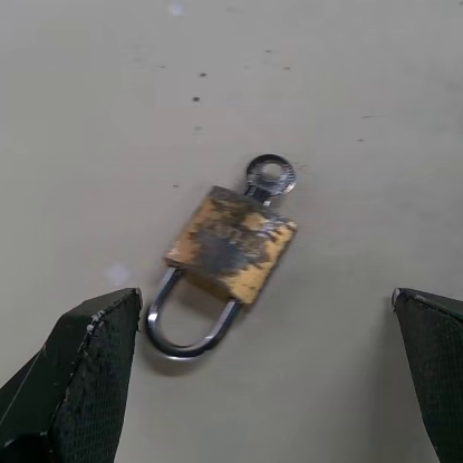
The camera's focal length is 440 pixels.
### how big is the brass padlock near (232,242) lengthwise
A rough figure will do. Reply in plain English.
The true length of the brass padlock near (232,242), not its pixel size, is 0.06 m.

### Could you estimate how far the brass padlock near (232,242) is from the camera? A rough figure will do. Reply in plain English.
The brass padlock near (232,242) appears at a camera distance of 0.10 m.

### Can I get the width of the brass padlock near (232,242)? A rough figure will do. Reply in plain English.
In reality, the brass padlock near (232,242) is 0.02 m wide.

